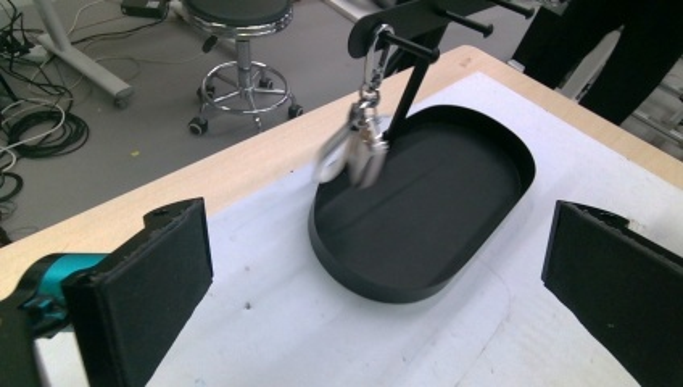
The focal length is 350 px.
From where this photo was taken, how far away is the point at <244, 160>? I need it in mm. No need to be exact.
Answer:
395
If you measured straight from the point at <535, 133> to the point at <89, 79> with a ruler, what would you get? I need it in mm. No need to be exact.
Answer:
1545
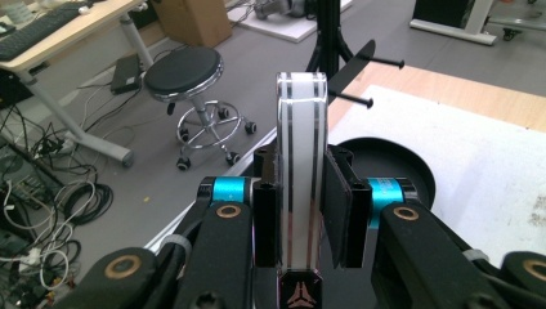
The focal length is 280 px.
From where this photo was taken, how far away is the point at <130, 30>? I need it in mm. No need to be exact.
Answer:
1600
If you measured straight from the point at <129, 177> to the point at <365, 160> with a ruler, what would you get? I need it in mm. No need to be exact.
Answer:
1289
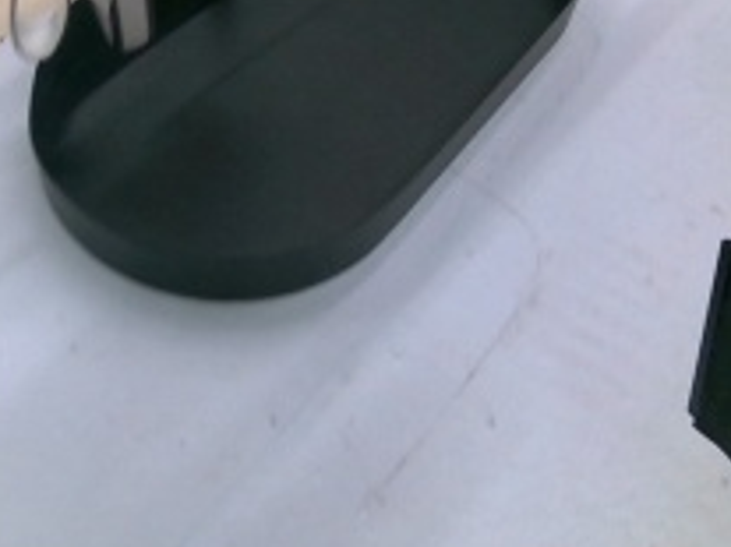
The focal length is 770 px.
From where this photo was taken, how far away is the point at <188, 273>? I need it in mm. No need to be exact.
Answer:
248
If you measured straight from the point at <453, 188> to the point at <188, 273> with a ruler, what would you get? I need it in mm. No need to be exact.
Answer:
116
